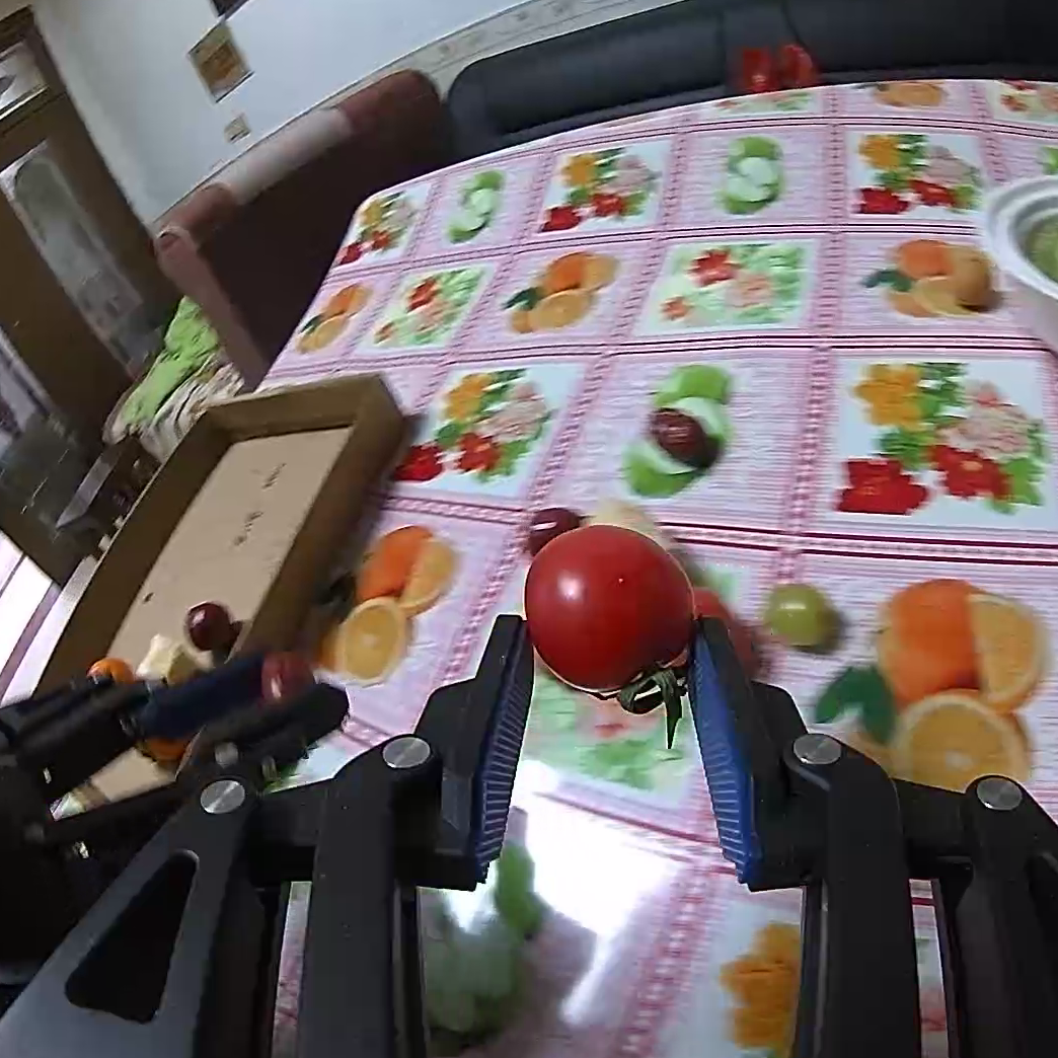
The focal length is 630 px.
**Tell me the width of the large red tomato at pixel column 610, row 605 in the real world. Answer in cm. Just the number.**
3

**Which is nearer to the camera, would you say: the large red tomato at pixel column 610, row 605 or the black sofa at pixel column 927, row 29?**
large red tomato

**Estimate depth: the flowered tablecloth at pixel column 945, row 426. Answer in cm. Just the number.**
24

